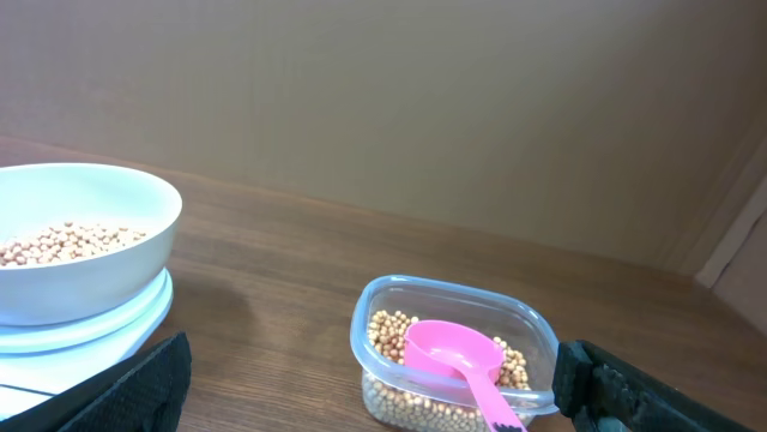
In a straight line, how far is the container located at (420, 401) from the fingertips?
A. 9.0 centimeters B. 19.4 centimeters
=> B. 19.4 centimeters
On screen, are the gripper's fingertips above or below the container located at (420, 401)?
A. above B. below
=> A. above
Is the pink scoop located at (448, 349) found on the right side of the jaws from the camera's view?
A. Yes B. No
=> A. Yes
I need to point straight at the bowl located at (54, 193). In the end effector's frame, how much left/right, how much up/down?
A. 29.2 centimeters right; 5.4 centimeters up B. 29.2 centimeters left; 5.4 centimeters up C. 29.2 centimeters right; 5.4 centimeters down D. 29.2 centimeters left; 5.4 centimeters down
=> D. 29.2 centimeters left; 5.4 centimeters down
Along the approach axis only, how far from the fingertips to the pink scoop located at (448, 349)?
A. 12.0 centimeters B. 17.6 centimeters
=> B. 17.6 centimeters
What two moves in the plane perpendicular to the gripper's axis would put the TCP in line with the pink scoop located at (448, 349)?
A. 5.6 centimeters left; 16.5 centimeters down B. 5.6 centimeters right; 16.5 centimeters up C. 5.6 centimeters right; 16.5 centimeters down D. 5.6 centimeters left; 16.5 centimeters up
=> C. 5.6 centimeters right; 16.5 centimeters down
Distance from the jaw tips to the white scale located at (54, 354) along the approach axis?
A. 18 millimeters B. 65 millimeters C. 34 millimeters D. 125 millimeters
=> D. 125 millimeters
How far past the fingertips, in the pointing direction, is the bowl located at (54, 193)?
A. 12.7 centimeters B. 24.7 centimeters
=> B. 24.7 centimeters
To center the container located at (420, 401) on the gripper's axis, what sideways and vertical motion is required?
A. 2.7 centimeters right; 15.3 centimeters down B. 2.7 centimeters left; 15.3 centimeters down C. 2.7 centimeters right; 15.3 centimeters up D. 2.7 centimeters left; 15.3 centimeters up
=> A. 2.7 centimeters right; 15.3 centimeters down
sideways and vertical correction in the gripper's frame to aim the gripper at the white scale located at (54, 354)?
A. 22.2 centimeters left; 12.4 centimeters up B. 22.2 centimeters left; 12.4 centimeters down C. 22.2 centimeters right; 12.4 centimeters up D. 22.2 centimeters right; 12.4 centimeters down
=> B. 22.2 centimeters left; 12.4 centimeters down
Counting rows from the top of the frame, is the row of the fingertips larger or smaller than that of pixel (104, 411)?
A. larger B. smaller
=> B. smaller
